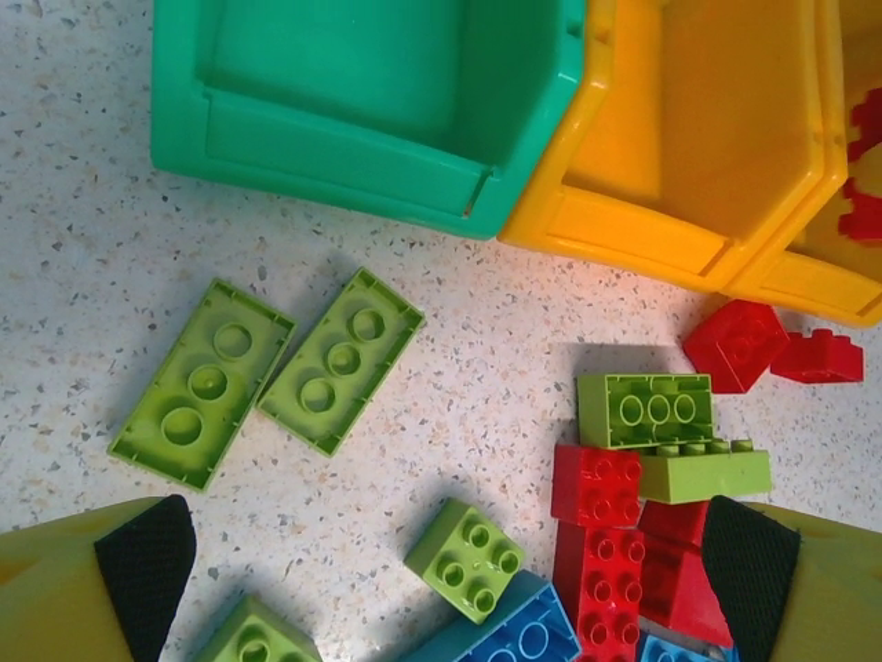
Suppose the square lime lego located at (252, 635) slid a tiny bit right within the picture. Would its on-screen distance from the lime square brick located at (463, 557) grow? No
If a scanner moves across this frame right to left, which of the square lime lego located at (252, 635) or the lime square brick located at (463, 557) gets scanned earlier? The lime square brick
